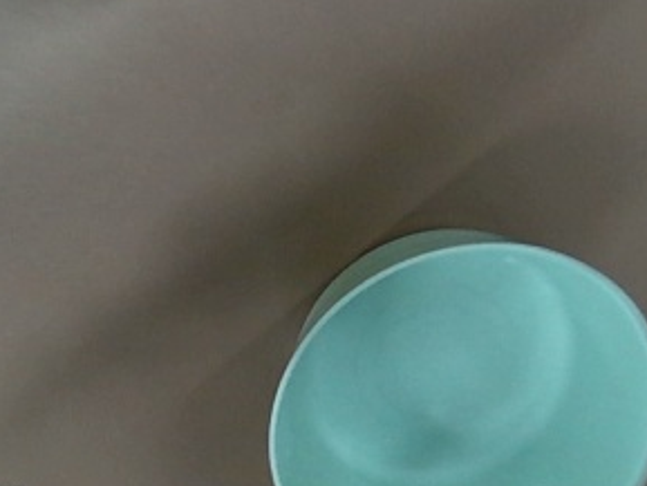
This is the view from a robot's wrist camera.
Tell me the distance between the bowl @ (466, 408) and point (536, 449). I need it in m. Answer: 0.028 m.
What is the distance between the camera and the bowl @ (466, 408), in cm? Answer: 29.9 cm.
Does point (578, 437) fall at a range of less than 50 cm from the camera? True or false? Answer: True.
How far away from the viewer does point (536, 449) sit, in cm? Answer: 30.2 cm.
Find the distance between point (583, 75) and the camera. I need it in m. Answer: 0.263 m.
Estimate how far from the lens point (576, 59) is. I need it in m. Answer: 0.260 m.
